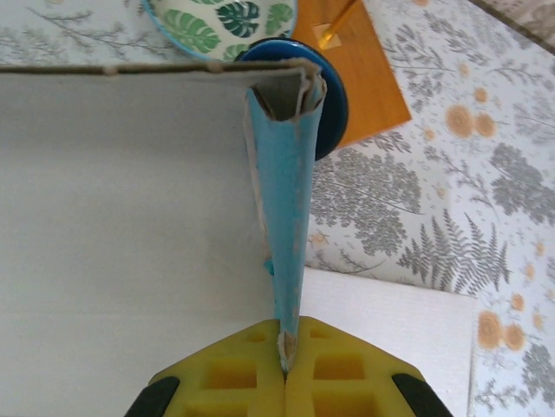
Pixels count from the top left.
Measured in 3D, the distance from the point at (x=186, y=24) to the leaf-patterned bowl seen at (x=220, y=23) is 0.03 m.
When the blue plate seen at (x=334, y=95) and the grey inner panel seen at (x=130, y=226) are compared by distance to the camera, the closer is the grey inner panel.
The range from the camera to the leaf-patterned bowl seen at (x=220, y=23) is 0.30 m.
